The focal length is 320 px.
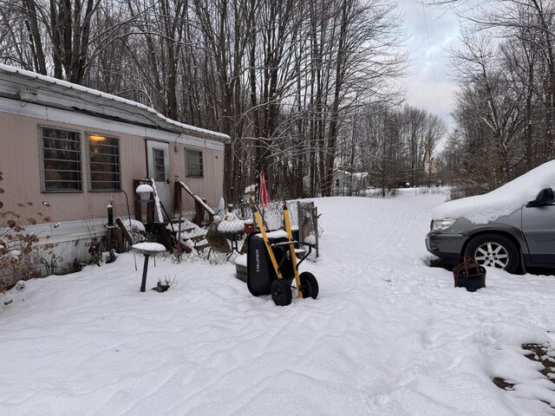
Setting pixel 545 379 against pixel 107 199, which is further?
pixel 107 199

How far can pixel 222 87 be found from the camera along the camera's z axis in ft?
49.6

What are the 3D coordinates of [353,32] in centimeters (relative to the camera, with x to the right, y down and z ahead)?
(427, -989, 1816)

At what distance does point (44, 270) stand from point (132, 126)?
12.5 feet

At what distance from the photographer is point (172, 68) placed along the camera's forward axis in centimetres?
1555

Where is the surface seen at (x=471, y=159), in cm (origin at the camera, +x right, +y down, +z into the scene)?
(1127, -280, 1875)

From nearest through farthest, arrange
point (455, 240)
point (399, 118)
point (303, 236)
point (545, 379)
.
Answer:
point (545, 379), point (455, 240), point (303, 236), point (399, 118)

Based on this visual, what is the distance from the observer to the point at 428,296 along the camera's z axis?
4.05 metres

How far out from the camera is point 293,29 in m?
16.2

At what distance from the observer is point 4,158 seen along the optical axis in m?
5.38

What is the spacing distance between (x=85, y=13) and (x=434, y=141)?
2251 inches

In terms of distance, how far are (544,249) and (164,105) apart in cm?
1764

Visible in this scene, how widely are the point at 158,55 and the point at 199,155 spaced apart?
10905 millimetres

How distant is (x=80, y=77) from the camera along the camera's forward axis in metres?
12.0

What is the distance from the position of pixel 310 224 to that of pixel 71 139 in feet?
17.4

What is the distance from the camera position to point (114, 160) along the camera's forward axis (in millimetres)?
7504

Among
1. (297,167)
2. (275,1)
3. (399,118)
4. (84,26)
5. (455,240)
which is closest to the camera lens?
(455,240)

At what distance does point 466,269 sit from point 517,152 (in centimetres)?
2713

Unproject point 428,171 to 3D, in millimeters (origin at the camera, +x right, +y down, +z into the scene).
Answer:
(25396, -6185, 54094)

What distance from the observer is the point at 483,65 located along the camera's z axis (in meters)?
21.9

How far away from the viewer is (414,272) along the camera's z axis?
5.29 metres

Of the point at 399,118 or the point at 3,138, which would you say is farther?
the point at 399,118

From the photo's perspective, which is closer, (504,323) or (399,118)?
(504,323)
